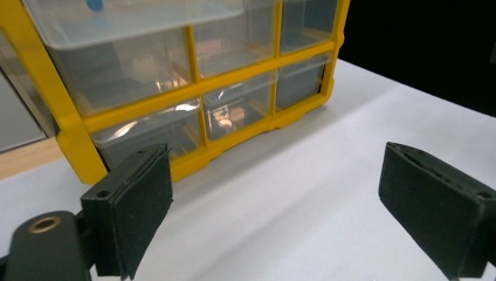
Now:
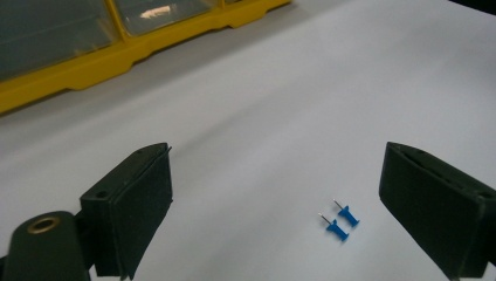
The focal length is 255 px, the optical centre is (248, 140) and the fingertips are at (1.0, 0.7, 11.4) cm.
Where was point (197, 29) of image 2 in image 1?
[254, 132]
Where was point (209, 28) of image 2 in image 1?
[263, 130]
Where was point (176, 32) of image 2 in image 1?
[240, 136]
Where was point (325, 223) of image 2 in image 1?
out of view
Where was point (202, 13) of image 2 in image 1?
[259, 121]
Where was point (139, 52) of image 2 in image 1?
[215, 152]
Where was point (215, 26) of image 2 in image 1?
[267, 128]
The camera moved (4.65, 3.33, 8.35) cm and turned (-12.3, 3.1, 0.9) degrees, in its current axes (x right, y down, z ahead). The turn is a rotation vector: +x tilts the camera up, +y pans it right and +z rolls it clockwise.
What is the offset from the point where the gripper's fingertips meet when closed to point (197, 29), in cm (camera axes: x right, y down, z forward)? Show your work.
Same point in image 1: (254, 132)
Lens distortion: small
With the camera's turn undone = (254, 132) rotated by (12.3, -3.1, -0.9) degrees = (240, 76)
Parallax in y = 76 - 29 = 47 px
Pixels from centre = 76 - 140 = -64 px
Depth = (focal length * move down - pixels from centre * move ahead) / parallax = (255 * 3.33 - (-64) * 8.35) / 47 = (849.15 - (-534.4)) / 47 = 1383.55 / 47 = 29.4 cm
Right of the camera = (x - centre x) * depth / focal length = (197 - 248) * 29.4 / 255 = -5.9 cm
Down from the camera = (y - centre y) * depth / focal length = (29 - 140) * 29.4 / 255 = -12.8 cm
From the fingertips = (right, down, depth) - fingertips = (-5.9, -12.8, 29.4) - (1.0, 0.7, 11.4) = (-6.9, -13.5, 18.0) cm
Would the fingertips close on that exact spot? no
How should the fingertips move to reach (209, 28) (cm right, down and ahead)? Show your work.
Same point in image 1: (263, 130)
Lens distortion: small
With the camera's turn undone = (263, 130) rotated by (12.3, -3.1, -0.9) degrees = (249, 74)
Parallax in y = 74 - 28 = 46 px
Pixels from centre = 74 - 140 = -66 px
Depth = (focal length * move down - pixels from centre * move ahead) / parallax = (255 * 3.33 - (-66) * 8.35) / 46 = (849.15 - (-551.1)) / 46 = 1400.25 / 46 = 30.4 cm
Right of the camera = (x - centre x) * depth / focal length = (209 - 248) * 30.4 / 255 = -4.6 cm
Down from the camera = (y - centre y) * depth / focal length = (28 - 140) * 30.4 / 255 = -13.4 cm
From the fingertips = (right, down, depth) - fingertips = (-4.6, -13.4, 30.4) - (1.0, 0.7, 11.4) = (-5.6, -14.1, 19.0) cm
Would the fingertips close on that exact spot? no
